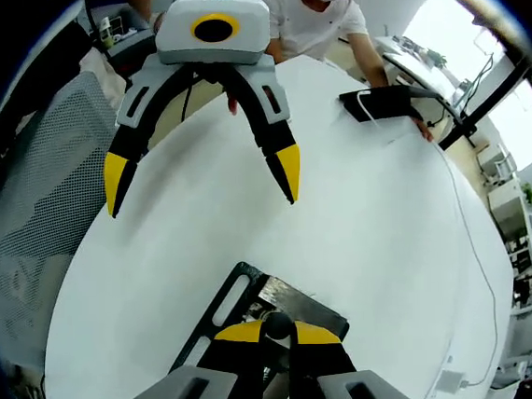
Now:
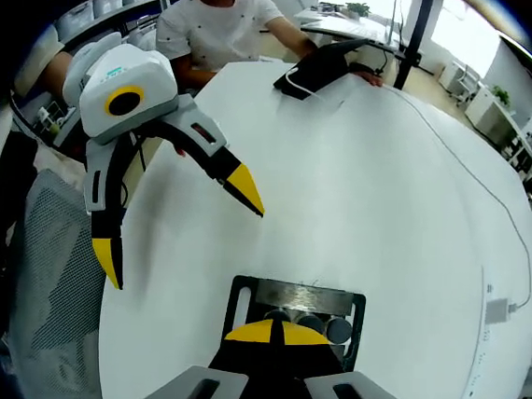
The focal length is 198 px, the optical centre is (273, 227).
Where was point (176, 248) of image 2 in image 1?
[186, 205]
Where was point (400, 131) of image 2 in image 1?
[432, 190]
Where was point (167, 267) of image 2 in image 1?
[168, 219]
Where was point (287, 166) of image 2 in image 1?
[324, 174]
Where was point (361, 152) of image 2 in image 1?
[393, 192]
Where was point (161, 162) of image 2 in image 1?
[205, 117]
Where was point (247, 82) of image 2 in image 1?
[314, 80]
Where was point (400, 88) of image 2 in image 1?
[444, 149]
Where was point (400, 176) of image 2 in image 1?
[417, 230]
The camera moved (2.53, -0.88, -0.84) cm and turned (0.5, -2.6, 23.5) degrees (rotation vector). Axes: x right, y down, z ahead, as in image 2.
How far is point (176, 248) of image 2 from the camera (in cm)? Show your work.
Same point in image 1: (186, 205)
Lens distortion: too large to triangulate
Depth by eye ≈ 20.8 cm
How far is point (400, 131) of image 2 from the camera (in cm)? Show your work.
Same point in image 1: (432, 190)
Lens distortion: too large to triangulate
Depth by eye ≈ 28.3 cm
